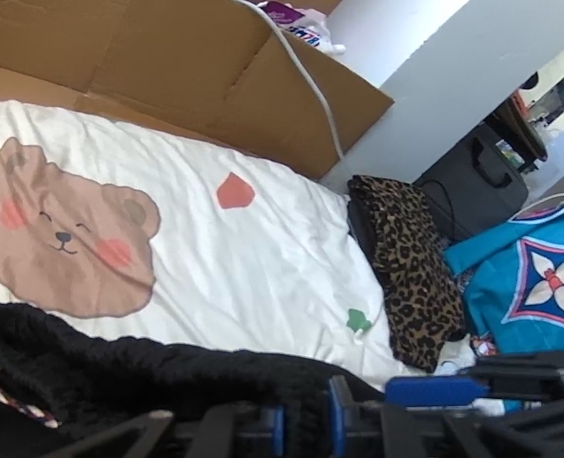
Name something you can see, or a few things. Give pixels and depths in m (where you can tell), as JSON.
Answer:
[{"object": "bear-print bedding", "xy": [257, 253], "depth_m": 0.461}, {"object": "black knit garment", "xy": [112, 372]}]

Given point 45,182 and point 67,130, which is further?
point 67,130

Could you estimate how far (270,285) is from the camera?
0.439 m

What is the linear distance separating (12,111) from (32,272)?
233mm

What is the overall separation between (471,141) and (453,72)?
0.369 meters

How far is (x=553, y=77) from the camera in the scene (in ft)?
8.074

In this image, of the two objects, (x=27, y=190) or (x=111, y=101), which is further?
(x=111, y=101)

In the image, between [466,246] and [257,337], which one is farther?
[466,246]

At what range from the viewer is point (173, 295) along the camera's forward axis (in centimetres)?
34.9

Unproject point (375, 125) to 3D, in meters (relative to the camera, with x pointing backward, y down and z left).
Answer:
(-0.617, -0.179, -0.154)

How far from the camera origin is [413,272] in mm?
534

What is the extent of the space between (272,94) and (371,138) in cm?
19.2

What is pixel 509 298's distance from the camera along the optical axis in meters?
0.602

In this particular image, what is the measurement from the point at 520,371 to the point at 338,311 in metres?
0.311

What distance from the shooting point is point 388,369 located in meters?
0.441

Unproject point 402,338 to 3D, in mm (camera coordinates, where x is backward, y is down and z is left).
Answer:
(-483, 145, -164)

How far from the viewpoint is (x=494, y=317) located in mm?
623

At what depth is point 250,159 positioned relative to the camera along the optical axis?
57.9 cm
